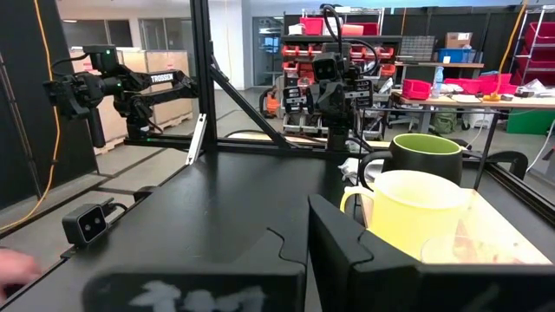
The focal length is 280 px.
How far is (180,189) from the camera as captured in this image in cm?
56.3

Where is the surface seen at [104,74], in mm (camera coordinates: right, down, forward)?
(-413, -197, 659)

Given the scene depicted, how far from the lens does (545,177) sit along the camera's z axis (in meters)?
2.158

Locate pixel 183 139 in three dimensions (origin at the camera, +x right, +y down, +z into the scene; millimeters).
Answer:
(-278, -50, 820)

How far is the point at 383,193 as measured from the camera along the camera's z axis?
276 millimetres

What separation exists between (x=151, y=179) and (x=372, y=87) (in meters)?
2.116

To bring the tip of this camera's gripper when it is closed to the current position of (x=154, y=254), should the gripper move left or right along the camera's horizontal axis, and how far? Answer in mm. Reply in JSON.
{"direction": "left", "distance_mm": 182}

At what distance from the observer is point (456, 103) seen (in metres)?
1.864

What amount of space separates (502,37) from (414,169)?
420.7cm

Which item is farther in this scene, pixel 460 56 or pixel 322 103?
pixel 460 56

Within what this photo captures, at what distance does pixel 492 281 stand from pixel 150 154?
302.6cm

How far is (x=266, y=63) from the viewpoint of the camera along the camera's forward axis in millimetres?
4442

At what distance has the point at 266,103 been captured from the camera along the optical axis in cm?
350.4

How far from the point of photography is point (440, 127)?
3280 mm

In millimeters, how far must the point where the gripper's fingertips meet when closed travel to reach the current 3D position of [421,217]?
195

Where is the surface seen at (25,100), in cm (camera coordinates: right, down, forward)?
(-162.2, -36.0, 177.8)

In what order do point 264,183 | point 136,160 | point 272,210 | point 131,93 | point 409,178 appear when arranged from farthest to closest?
point 136,160
point 131,93
point 264,183
point 272,210
point 409,178

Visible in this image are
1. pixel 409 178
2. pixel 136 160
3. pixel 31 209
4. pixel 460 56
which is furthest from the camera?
pixel 460 56

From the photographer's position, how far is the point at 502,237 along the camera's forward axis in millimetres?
349

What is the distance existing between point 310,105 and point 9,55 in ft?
6.843

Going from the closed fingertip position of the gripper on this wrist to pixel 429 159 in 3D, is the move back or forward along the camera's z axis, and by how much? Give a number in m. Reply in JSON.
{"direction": "forward", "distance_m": 0.227}

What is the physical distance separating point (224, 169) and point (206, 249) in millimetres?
277

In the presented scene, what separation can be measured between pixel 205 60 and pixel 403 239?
60.1 centimetres

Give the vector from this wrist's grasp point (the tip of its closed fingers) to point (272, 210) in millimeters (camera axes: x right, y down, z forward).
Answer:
(-20, 75, 385)

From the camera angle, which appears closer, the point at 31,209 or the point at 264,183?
the point at 264,183

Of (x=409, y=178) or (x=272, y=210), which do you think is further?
(x=272, y=210)

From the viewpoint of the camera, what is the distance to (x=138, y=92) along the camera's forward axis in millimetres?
751
